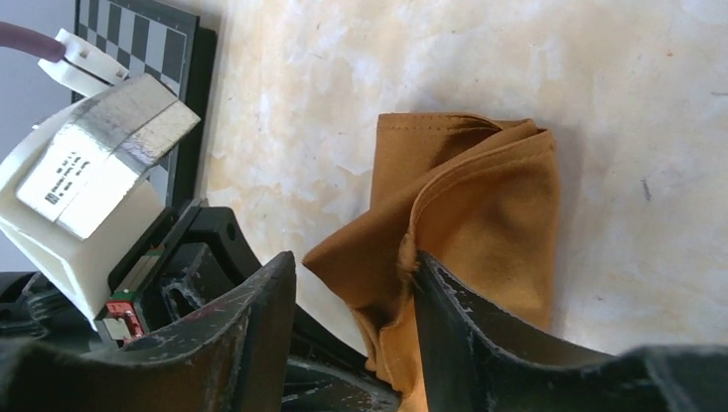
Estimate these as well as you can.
Depth-wise, of the spot at pixel (345, 407) and the spot at pixel (309, 108), the nearer is the spot at pixel (345, 407).
Measured in 3D, the distance from the spot at pixel (349, 335) to the spot at pixel (309, 108) is 13.0 cm.
Straight-line distance, the spot at pixel (22, 227) to the spot at pixel (345, 407): 14.5 cm.
Taking depth into account, the spot at pixel (38, 333) and the spot at pixel (303, 291) are 13.4 cm apart.
